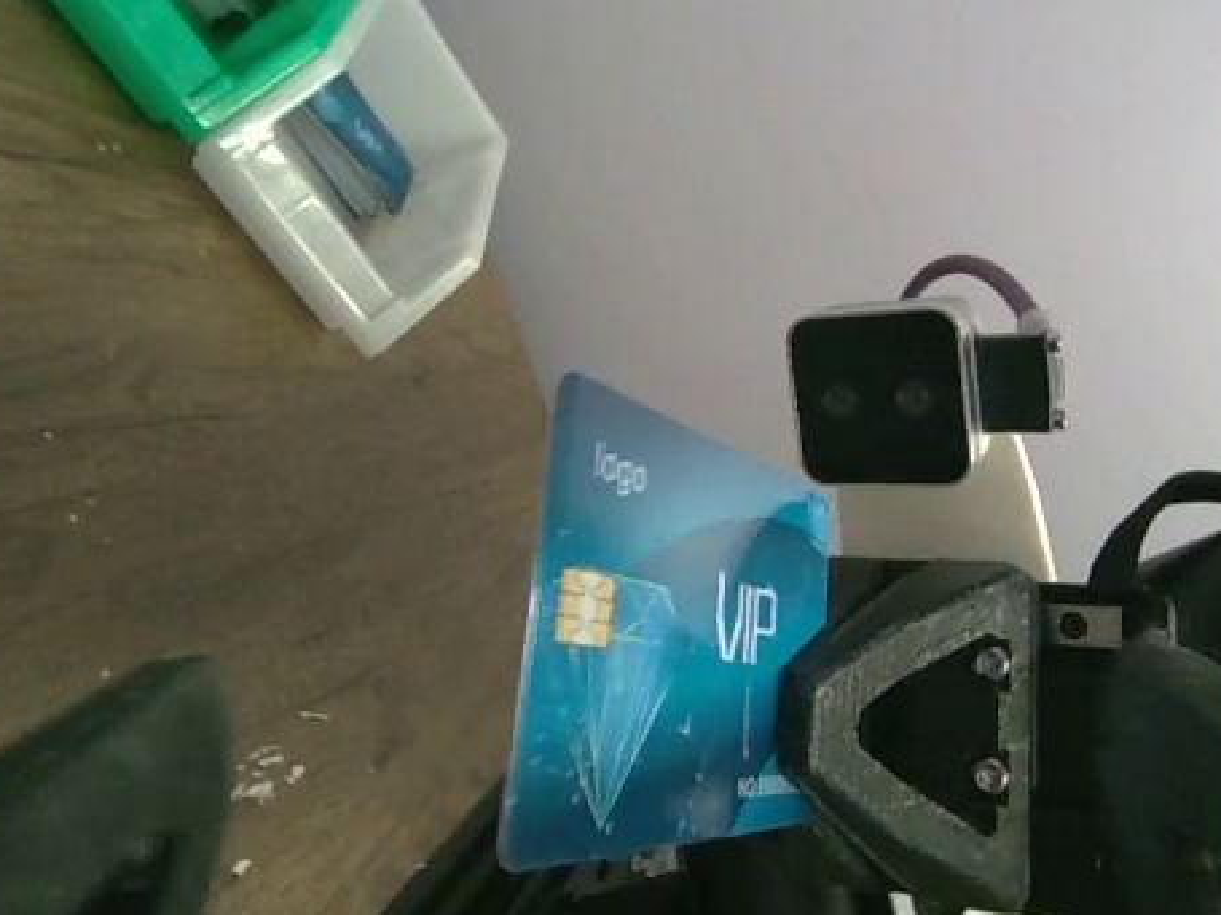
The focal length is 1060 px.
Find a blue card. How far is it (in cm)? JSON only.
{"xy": [682, 551], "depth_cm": 14.0}
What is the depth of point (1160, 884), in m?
0.081
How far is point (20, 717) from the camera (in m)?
0.285
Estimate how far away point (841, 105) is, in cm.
72.5
